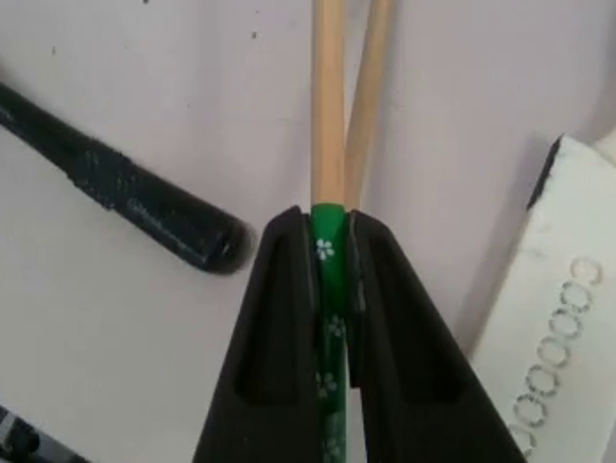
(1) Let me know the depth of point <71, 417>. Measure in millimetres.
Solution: Approximately 166 mm.
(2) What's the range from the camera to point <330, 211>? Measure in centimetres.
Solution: Approximately 12.2 cm.
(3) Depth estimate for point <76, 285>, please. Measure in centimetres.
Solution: Approximately 18.1 cm.
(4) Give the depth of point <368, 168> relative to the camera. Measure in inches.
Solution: Approximately 8.0 in.
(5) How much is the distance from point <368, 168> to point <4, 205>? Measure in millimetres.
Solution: Approximately 122 mm.
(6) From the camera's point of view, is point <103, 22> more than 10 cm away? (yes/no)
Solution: Yes.
